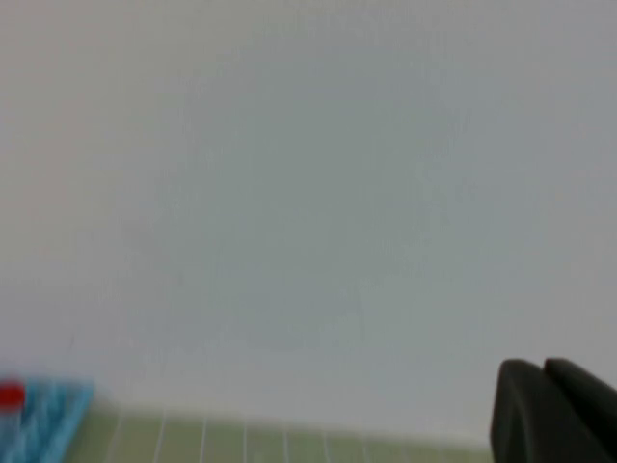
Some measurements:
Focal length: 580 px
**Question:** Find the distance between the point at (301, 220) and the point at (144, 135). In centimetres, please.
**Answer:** 16.5 cm

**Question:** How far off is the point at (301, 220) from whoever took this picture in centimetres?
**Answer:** 56.7 cm

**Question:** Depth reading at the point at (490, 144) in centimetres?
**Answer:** 55.3 cm

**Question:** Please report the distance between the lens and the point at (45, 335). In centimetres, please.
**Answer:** 59.4 cm

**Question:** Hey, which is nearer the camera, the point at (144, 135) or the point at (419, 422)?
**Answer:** the point at (144, 135)

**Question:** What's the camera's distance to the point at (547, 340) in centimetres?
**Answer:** 63.7 cm

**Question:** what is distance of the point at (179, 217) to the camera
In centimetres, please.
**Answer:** 55.8 cm

